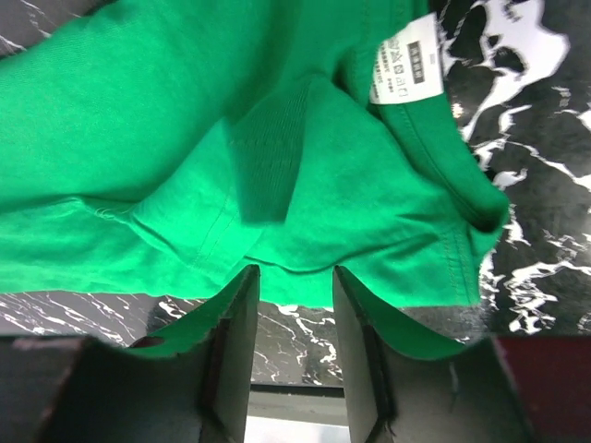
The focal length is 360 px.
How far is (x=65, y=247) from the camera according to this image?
260mm

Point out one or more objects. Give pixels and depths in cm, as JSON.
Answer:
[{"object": "white neck label", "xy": [406, 66], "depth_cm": 13.1}]

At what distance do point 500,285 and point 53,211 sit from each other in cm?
30.1

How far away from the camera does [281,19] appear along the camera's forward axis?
0.424ft

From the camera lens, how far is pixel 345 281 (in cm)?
12.3

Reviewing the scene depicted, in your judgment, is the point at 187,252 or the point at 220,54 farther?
the point at 187,252

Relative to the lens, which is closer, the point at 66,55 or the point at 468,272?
the point at 66,55

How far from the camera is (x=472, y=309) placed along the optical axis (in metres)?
0.258

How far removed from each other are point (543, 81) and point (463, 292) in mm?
109

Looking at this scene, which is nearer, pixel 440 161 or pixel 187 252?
pixel 440 161

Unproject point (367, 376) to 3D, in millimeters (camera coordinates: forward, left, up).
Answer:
(77, -14, -32)

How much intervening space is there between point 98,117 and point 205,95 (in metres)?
0.064

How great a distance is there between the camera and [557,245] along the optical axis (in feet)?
0.641

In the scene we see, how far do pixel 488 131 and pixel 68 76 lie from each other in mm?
191

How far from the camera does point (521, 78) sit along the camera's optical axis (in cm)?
13.6

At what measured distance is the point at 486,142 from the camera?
0.159m

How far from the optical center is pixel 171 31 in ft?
0.465

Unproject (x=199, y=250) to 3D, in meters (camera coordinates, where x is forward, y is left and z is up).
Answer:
(0.213, 0.059, -0.015)
